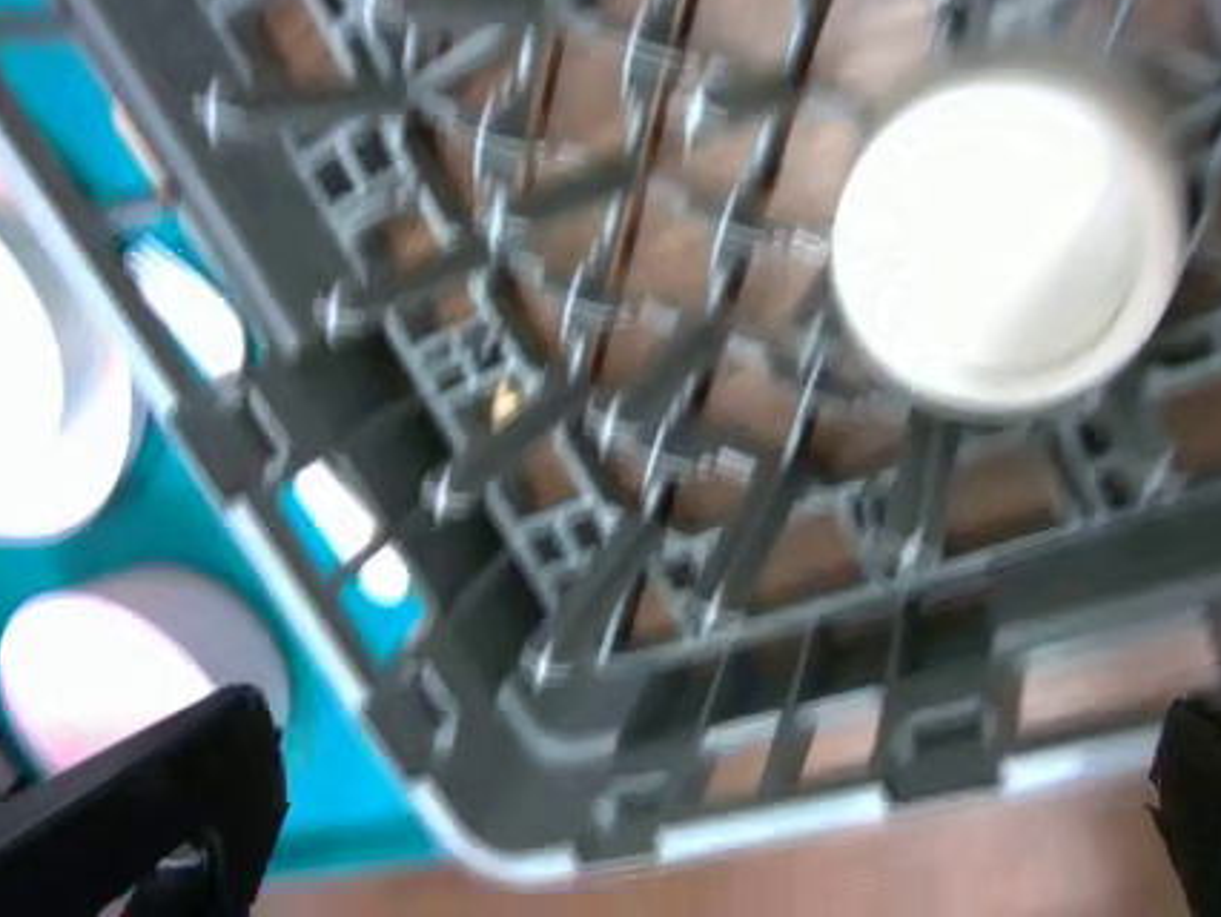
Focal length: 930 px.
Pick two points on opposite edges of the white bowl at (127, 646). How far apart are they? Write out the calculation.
Actual span ~ 11.8 cm
Opposite edges: (2, 690), (268, 632)
Apparent span = sqrt((268 - 2)**2 + (690 - 632)**2) = 272 px
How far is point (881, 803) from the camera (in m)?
0.221
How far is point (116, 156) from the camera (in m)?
0.331
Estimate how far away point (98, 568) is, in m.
0.418
